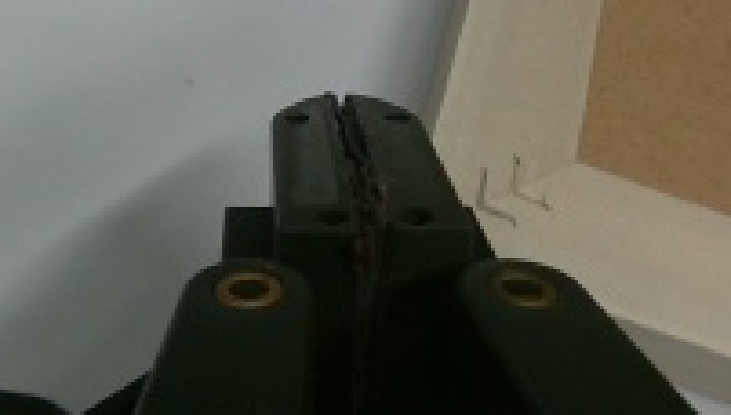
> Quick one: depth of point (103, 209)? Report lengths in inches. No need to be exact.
Roughly 5 inches from the viewpoint.
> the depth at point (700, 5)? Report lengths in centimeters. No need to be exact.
17 centimeters from the camera.
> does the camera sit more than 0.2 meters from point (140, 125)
no
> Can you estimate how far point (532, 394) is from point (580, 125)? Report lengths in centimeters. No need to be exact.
Roughly 10 centimeters.
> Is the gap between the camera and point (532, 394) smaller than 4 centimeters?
no
